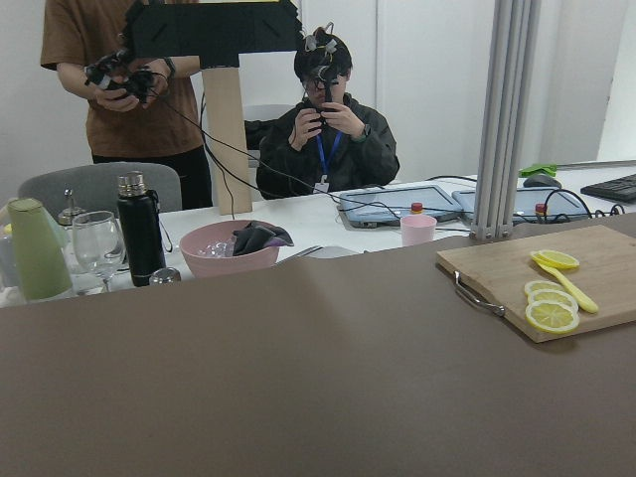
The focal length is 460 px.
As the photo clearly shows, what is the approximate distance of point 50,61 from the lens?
145.0 cm

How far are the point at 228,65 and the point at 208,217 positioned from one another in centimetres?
41.1

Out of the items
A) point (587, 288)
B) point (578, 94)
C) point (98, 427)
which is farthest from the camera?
point (578, 94)

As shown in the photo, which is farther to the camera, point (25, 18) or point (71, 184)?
point (25, 18)

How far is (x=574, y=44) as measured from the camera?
98.50 inches

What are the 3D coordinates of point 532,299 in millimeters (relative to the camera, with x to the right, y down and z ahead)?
(269, 74, 582)

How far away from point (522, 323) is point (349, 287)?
23.8 cm

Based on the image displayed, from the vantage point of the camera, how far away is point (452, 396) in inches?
18.43

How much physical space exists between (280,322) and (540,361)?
0.31 m

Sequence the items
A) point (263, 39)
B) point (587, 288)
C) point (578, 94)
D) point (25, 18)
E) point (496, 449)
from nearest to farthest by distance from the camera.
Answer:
point (496, 449) < point (587, 288) < point (263, 39) < point (25, 18) < point (578, 94)

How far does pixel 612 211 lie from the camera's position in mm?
1006

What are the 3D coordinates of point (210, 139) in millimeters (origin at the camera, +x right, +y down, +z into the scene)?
(-291, -273, 1241)

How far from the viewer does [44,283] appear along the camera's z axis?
0.72 m

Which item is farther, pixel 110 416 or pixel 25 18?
pixel 25 18

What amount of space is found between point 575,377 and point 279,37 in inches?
40.89

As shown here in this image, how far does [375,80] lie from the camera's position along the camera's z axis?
2.66 m

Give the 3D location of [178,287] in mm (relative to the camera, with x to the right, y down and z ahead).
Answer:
(-213, 71, 704)

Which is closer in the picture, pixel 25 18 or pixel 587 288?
pixel 587 288

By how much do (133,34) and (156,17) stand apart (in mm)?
68

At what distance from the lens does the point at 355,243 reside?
108.7cm

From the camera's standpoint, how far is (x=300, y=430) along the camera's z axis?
0.43 meters

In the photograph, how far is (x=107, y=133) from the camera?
1550 millimetres
